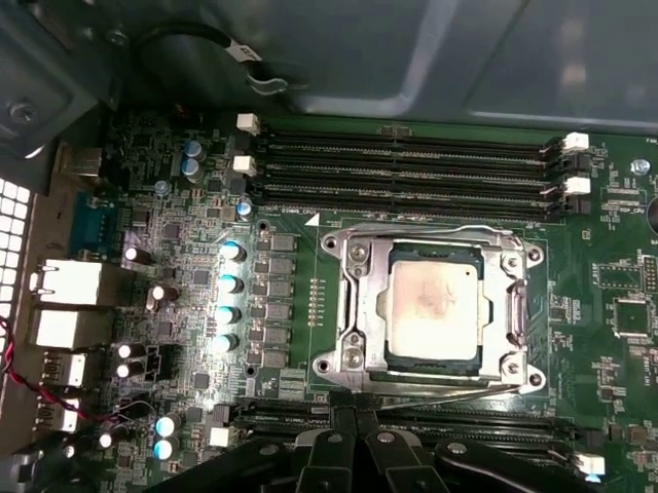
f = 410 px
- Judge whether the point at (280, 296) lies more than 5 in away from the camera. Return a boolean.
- True
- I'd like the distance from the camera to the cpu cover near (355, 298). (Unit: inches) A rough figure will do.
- ~7 in
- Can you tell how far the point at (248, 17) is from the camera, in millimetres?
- ~143 mm
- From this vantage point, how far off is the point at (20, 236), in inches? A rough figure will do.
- ~6 in
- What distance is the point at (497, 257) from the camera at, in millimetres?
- ~181 mm
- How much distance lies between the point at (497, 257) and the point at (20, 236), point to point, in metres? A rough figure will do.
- ~0.19 m
